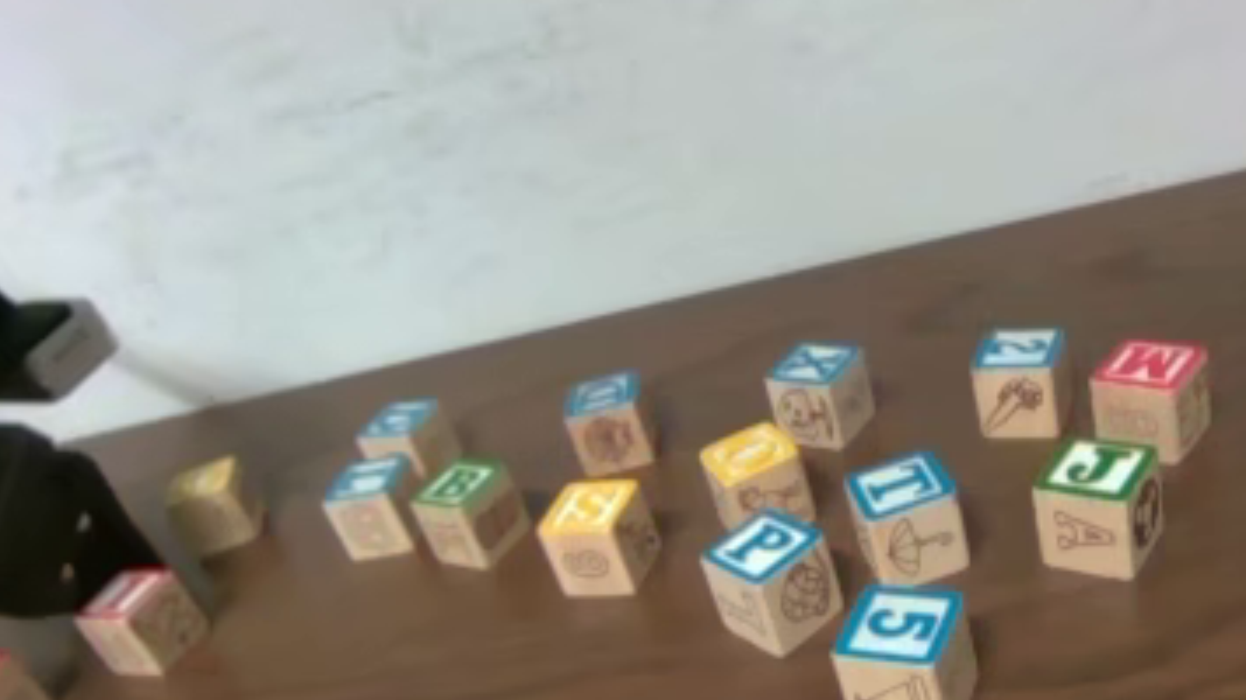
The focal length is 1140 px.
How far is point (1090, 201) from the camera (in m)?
0.59
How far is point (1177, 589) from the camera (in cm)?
33.8
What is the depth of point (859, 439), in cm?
45.2
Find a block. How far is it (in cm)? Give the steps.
Position in the image: (901, 645)
Edges: (834, 661), (973, 668)
Size in pixels = sqrt((973 - 834)^2 + (668 - 661)^2) = 139 px
True size: about 3.9 cm
Depth = focal length * true size / size in pixels = 1140 * 3.9 / 139 = 32.0 cm
